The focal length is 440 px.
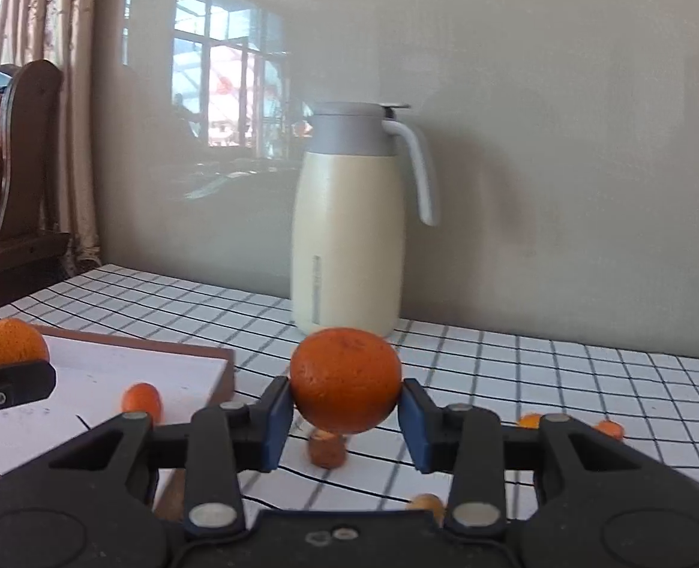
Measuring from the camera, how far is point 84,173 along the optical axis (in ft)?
2.39

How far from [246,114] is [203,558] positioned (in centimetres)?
66.3

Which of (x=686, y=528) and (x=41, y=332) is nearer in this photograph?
(x=686, y=528)

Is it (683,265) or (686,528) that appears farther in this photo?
(683,265)

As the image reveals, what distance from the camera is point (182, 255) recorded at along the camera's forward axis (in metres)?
0.74

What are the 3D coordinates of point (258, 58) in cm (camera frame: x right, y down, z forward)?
(-13.4, -33.5, 59.6)

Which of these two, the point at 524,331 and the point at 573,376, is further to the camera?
the point at 524,331

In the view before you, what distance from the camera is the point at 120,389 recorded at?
15.13 inches

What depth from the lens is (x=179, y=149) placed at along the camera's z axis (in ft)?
2.24

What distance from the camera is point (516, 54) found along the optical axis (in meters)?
0.48

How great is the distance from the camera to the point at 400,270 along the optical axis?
520 millimetres

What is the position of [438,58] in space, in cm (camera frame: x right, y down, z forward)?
(11.6, -29.0, 51.7)

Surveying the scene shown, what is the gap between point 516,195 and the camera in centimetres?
53.5

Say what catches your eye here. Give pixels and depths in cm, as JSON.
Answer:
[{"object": "brown date", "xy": [327, 447], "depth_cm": 31.3}, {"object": "tray", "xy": [164, 372], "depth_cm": 40.3}]

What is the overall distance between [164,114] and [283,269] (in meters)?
0.34

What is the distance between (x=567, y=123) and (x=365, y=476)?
465 mm

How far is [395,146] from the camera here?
0.48 meters

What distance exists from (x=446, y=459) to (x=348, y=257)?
0.39 m
